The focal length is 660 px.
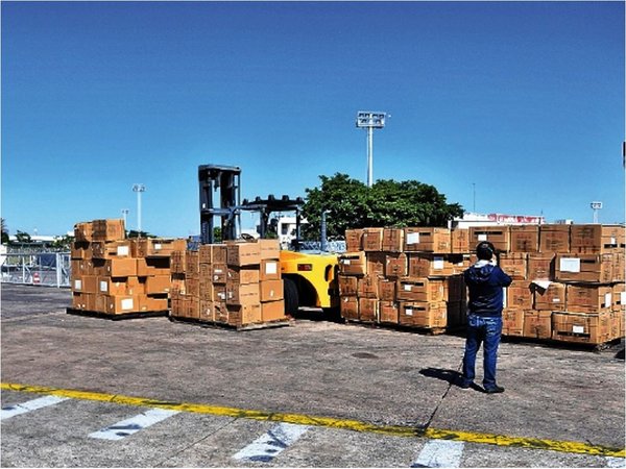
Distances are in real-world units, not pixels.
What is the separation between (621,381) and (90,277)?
448 inches

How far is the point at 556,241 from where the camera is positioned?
10836mm

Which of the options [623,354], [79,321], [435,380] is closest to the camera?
[435,380]

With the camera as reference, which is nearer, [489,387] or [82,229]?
[489,387]

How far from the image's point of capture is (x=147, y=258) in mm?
14961

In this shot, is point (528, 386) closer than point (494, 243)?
Yes

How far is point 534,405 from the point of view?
7.07 m

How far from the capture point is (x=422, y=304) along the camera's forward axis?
483 inches

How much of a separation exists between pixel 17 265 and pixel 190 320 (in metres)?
16.6

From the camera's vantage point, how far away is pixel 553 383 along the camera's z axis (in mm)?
8180

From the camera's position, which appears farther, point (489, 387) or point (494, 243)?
point (494, 243)

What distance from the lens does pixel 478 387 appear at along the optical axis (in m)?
7.81

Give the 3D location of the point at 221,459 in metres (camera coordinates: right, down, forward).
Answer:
(-0.74, 1.83, 5.38)

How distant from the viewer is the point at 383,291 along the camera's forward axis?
13.0m

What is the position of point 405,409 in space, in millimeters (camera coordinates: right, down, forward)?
(970, 1836, 6938)

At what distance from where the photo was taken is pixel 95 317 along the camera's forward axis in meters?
15.0

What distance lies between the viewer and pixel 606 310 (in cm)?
1065

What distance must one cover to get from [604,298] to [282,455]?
23.5ft

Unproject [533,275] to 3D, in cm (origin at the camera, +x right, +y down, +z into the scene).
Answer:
(369, 69, 1103)

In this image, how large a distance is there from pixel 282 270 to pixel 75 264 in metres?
5.13

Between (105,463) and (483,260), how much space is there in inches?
190

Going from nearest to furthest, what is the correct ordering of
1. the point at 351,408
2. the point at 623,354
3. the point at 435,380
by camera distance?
1. the point at 351,408
2. the point at 435,380
3. the point at 623,354

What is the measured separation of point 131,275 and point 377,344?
6.39 meters
